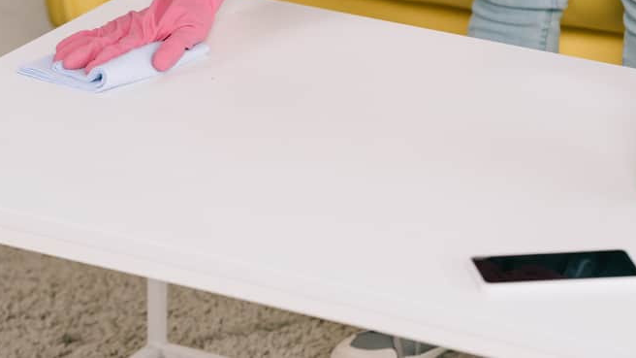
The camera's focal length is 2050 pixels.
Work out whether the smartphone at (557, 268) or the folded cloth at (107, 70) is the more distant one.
the folded cloth
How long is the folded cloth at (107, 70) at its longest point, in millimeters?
173 mm
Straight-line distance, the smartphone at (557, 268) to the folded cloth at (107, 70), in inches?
20.1 in
